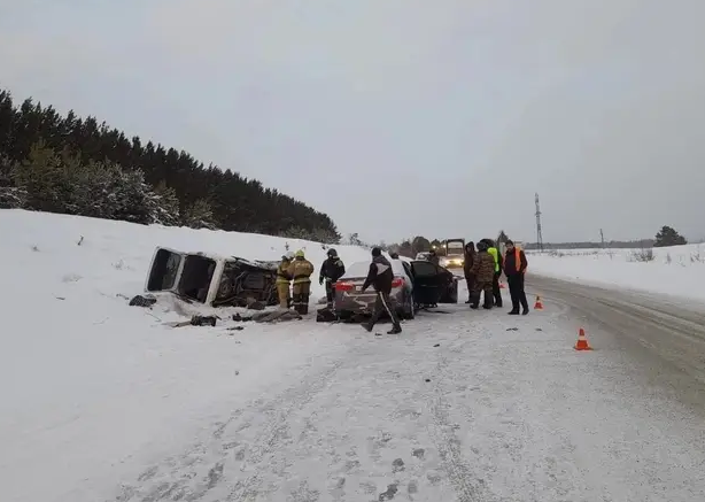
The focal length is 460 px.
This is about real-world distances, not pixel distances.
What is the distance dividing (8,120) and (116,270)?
34.2 meters

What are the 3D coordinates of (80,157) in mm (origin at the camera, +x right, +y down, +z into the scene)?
(-22752, -7806, 38773)

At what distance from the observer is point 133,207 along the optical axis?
3061 centimetres

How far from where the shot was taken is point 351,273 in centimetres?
1119

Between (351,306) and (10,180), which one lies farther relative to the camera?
(10,180)

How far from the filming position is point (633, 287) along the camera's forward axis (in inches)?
715

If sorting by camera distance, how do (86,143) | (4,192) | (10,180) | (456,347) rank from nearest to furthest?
1. (456,347)
2. (4,192)
3. (10,180)
4. (86,143)

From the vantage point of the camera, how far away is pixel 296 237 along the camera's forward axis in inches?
2297

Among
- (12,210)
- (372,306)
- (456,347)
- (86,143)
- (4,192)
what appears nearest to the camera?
(456,347)

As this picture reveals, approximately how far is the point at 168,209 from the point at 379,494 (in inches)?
1494

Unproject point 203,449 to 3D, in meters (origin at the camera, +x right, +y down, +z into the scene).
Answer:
(-1.25, 1.68, 3.96)

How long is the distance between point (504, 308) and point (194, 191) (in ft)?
157

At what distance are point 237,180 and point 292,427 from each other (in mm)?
69638

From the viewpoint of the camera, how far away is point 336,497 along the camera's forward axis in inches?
121

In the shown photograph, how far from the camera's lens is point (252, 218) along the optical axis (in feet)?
212

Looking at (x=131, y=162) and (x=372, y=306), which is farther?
(x=131, y=162)

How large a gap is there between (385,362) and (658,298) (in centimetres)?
1152

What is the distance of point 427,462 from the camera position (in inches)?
138

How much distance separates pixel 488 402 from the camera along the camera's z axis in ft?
15.6

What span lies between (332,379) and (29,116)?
4651cm

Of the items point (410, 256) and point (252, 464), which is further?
point (410, 256)

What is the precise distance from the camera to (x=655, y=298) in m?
14.1

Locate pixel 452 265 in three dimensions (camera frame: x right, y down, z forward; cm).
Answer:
(643, 95, 2935)
